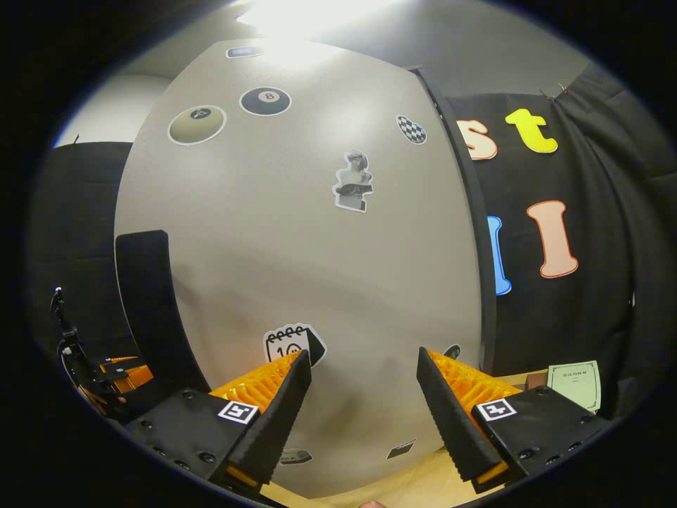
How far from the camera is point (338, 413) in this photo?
0.159 metres

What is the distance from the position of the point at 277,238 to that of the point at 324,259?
0.042 metres

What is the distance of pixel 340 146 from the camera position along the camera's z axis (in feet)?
0.657

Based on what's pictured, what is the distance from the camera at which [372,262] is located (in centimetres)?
20.4

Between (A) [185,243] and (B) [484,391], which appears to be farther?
(A) [185,243]

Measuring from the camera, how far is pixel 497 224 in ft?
1.978

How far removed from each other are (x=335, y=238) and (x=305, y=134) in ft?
0.374

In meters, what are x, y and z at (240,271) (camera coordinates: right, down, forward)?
(-0.064, 0.013, 0.137)

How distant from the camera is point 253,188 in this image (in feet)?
0.486

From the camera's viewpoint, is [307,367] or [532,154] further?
[532,154]

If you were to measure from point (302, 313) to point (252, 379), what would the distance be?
0.070 metres

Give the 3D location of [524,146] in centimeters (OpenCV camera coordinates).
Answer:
(67.1, -46.9, 52.4)

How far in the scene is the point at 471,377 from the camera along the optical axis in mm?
87

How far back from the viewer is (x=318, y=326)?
16.4 centimetres

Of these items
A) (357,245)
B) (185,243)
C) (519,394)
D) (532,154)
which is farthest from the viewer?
(532,154)

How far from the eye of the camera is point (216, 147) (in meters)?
0.130

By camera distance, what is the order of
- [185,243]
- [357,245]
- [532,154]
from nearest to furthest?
[185,243] < [357,245] < [532,154]

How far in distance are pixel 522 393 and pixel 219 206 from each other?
20.5 centimetres

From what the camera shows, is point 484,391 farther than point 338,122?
No

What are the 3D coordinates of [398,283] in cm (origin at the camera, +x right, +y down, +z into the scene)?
(6.1, 3.4, 22.1)

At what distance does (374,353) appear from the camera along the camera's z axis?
19.3cm

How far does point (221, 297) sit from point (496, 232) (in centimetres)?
76.9

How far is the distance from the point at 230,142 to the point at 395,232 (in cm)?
18.3
